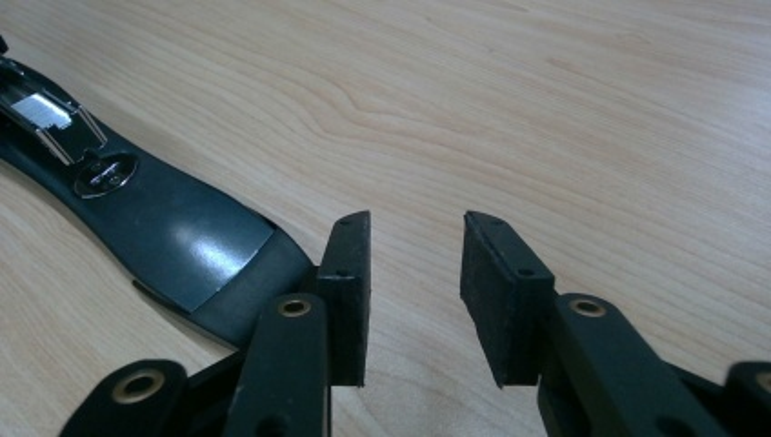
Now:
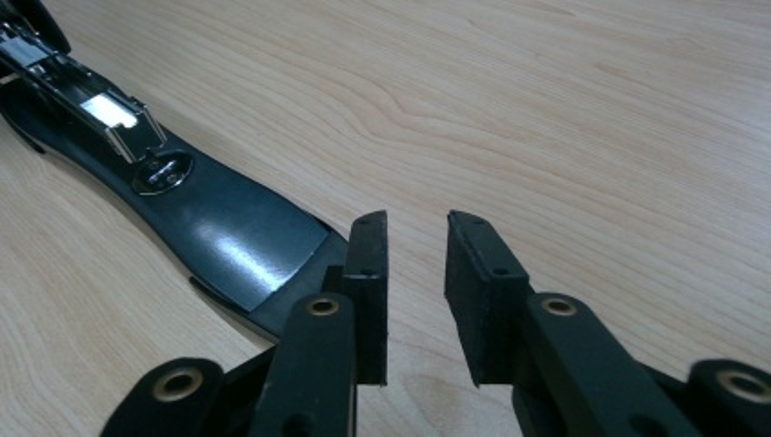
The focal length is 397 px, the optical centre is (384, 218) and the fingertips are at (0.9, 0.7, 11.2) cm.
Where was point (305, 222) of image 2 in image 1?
[250, 220]
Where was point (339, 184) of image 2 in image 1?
[289, 182]
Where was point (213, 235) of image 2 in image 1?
[157, 237]
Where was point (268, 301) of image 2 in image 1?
[209, 301]
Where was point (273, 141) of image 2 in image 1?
[225, 140]
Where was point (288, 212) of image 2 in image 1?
[234, 211]
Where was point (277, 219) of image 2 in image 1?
[222, 218]
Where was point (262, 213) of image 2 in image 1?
[208, 213]
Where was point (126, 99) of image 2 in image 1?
[61, 99]
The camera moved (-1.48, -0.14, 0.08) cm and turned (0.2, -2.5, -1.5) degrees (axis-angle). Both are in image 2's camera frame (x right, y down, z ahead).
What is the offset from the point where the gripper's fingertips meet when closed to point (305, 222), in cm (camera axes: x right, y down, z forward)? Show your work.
Same point in image 1: (250, 220)
Lens distortion: small
Without the rotation = (250, 220) rotated by (-0.2, 2.5, 1.5) degrees = (269, 218)
Disparity in x = 269 − 305 = -36 px
Pixels from centre = 269 − 384 = -115 px
Depth = (focal length × move right − pixels from centre × move ahead) ÷ disparity = (397 × (-1.48) − (-115) × 0.08) ÷ (-36) = (-587.56 − (-9.2)) ÷ (-36) = -578.36 ÷ (-36) = 16.1 cm
Right of the camera = (x − centre x) × depth ÷ focal length = (305 − 384) × 16.1 ÷ 397 = -3.2 cm
Down from the camera = (y − centre y) × depth ÷ focal length = (222 − 218) × 16.1 ÷ 397 = 0.2 cm
Offset = (right, down, depth) − fingertips = (-3.2, 0.2, 16.1) − (0.9, 0.7, 11.2) = (-4.1, -0.5, 4.9) cm
Between the fingers? no
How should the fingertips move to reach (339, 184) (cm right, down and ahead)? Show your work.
Same point in image 1: (289, 182)
Lens distortion: small
Without the rotation = (289, 182) rotated by (-0.2, 2.5, 1.5) degrees = (308, 182)
Disparity in x = 308 − 339 = -31 px
Pixels from centre = 308 − 384 = -76 px
Depth = (focal length × move right − pixels from centre × move ahead) ÷ disparity = (397 × (-1.48) − (-76) × 0.08) ÷ (-31) = (-587.56 − (-6.08)) ÷ (-31) = -581.48 ÷ (-31) = 18.8 cm
Right of the camera = (x − centre x) × depth ÷ focal length = (339 − 384) × 18.8 ÷ 397 = -2.1 cm
Down from the camera = (y − centre y) × depth ÷ focal length = (184 − 218) × 18.8 ÷ 397 = -1.6 cm
Offset = (right, down, depth) − fingertips = (-2.1, -1.6, 18.8) − (0.9, 0.7, 11.2) = (-3.0, -2.3, 7.6) cm
Between the fingers? no
